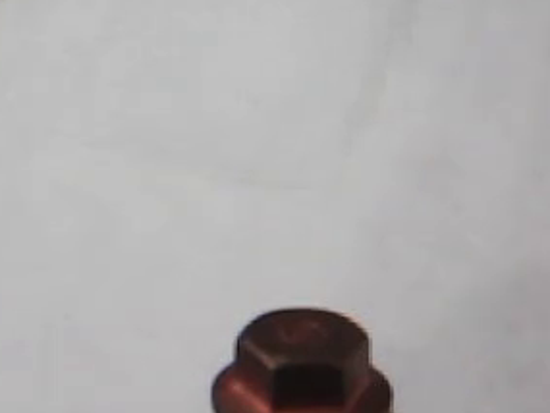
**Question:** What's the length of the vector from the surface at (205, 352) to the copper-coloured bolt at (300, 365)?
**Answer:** 40.1 cm

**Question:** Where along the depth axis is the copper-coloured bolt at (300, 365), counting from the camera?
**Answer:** 9.9 cm

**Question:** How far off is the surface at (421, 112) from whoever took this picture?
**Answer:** 47.1 cm

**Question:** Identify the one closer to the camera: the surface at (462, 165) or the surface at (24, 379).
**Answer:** the surface at (462, 165)

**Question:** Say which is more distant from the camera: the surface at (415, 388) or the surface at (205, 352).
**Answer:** the surface at (205, 352)

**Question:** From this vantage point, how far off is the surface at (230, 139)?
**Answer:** 54.3 cm

